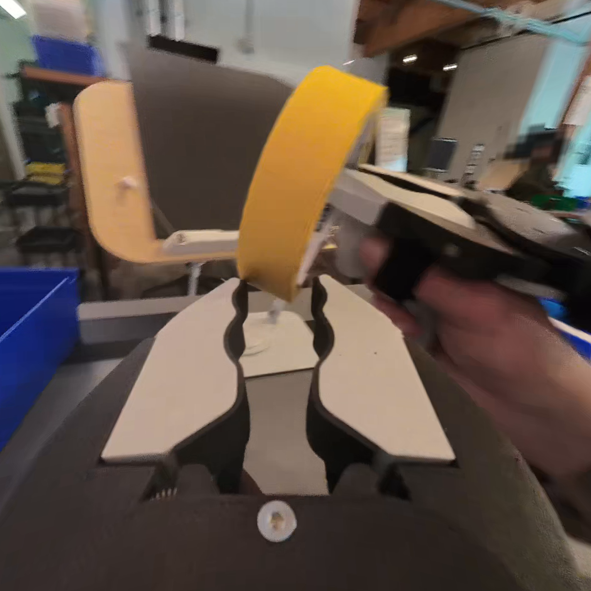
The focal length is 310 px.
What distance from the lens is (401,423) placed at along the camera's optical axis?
69 mm

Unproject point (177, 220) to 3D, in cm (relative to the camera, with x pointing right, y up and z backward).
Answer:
(-12.8, 8.0, -33.1)

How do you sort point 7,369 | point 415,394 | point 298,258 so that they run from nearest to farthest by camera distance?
point 415,394 < point 298,258 < point 7,369

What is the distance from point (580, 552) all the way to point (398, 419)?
1.057 ft

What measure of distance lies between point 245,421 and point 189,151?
0.379 metres

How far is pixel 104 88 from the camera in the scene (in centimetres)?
35.7

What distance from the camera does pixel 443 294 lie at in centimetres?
16.2

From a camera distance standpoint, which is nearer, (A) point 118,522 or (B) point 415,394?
(A) point 118,522

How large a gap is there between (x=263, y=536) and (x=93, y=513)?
0.030m

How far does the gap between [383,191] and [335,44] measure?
5.159 metres

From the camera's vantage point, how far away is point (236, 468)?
27.3 cm

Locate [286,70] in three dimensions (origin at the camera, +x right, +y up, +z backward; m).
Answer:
(-0.129, 2.881, -4.095)

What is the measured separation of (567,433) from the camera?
166 mm

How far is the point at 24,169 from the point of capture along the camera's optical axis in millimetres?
3077

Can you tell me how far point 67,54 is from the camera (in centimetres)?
116.6

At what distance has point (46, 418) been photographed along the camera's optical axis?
304 mm

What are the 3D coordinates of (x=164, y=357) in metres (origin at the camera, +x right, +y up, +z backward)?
(-0.036, -0.017, -0.083)

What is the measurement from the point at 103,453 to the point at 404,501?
0.057 m

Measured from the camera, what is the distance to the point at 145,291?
2031mm

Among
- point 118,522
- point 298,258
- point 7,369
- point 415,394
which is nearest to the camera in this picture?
point 118,522

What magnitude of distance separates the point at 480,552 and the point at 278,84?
0.662 metres
